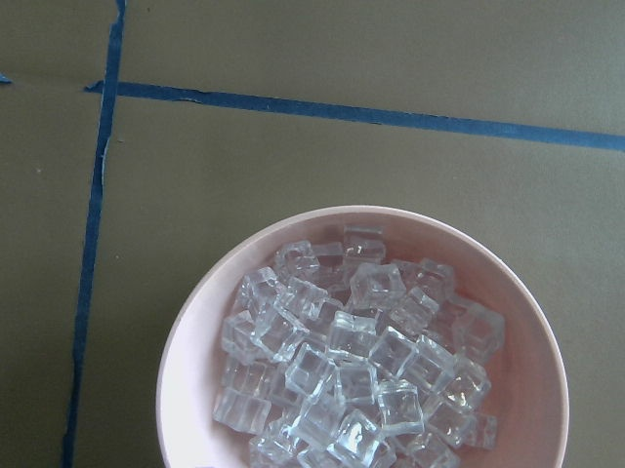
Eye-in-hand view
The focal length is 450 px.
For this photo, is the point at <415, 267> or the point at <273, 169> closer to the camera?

point at <415, 267>

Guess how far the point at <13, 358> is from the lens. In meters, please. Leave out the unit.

0.332

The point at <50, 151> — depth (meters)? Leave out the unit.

0.327

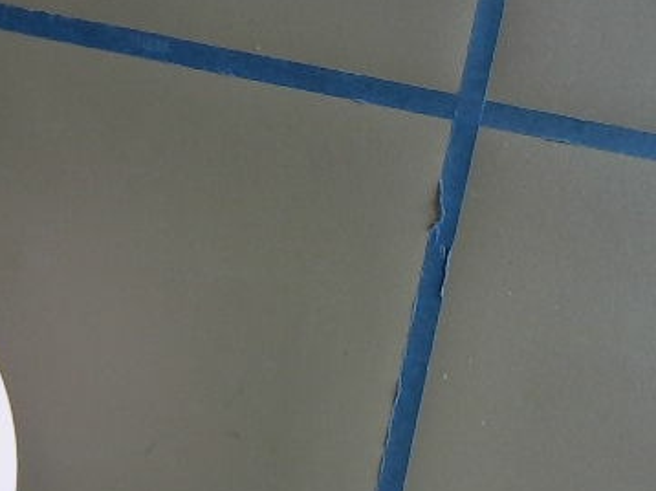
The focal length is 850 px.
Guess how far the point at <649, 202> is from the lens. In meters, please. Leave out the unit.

0.312

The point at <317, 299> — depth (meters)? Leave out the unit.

0.326

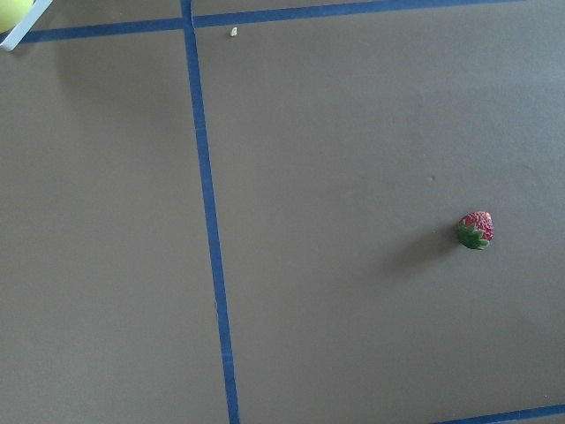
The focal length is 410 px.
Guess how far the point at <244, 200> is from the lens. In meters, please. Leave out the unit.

0.367

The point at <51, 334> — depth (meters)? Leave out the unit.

0.365

